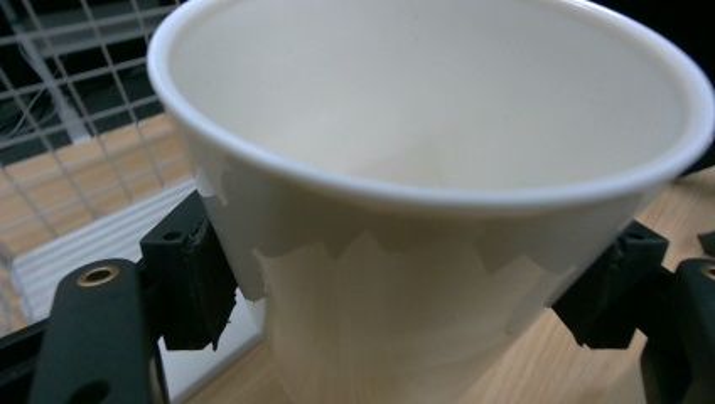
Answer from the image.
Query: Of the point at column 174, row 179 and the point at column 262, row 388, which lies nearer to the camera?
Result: the point at column 262, row 388
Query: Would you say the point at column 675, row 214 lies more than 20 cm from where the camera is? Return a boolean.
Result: true
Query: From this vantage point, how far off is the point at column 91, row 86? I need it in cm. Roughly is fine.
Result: 173 cm
